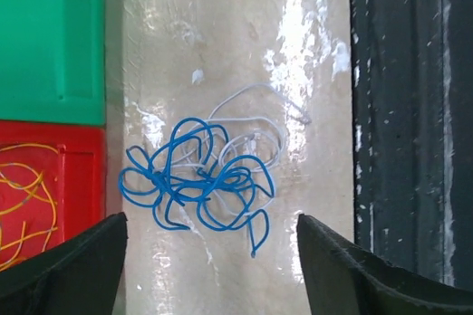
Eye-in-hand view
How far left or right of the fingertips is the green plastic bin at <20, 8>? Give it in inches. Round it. I'd say 5 inches left.
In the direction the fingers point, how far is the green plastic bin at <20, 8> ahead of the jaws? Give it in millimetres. Roughly 158 millimetres ahead of the tips.
